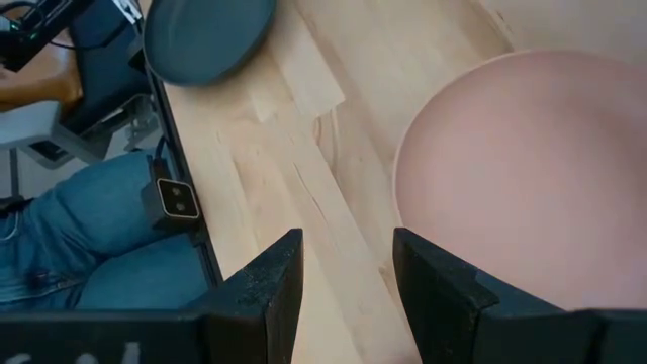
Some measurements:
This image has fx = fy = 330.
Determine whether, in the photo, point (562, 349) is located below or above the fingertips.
Below

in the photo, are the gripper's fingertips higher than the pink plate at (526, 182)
No

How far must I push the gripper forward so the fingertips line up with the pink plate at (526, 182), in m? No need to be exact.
0.13 metres

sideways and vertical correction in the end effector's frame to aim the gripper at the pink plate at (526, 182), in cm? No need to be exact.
Right 14 centimetres; down 3 centimetres

